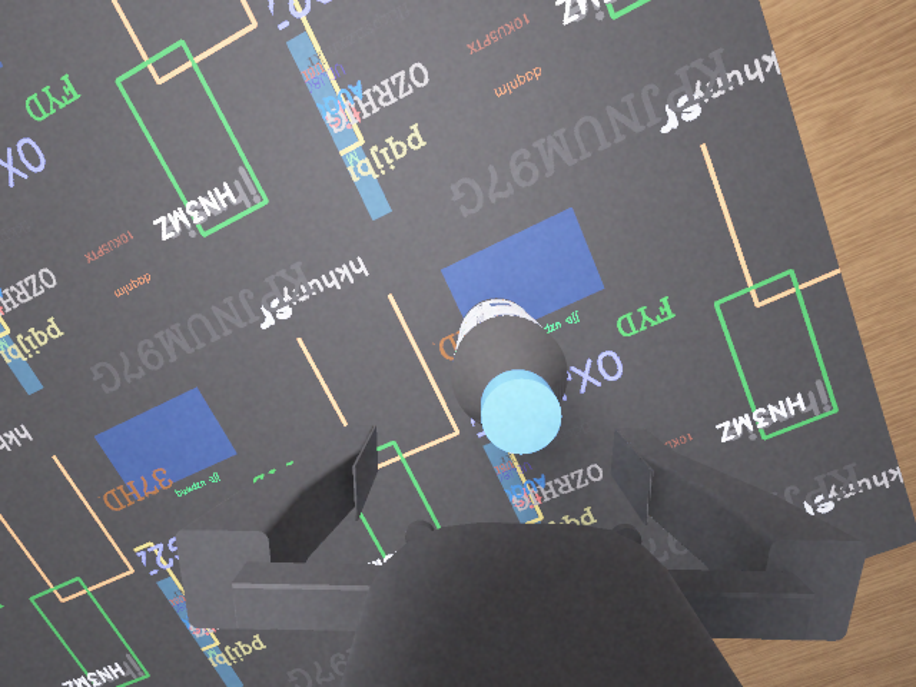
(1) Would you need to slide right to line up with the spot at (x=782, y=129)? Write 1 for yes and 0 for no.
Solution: 1
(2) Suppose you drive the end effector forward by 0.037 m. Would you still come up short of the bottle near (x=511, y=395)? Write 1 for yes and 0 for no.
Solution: 0
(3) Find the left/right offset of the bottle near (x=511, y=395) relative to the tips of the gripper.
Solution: Right 0.008 m
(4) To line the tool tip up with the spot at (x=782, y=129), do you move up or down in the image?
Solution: Up
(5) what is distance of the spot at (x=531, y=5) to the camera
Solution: Approximately 0.284 m
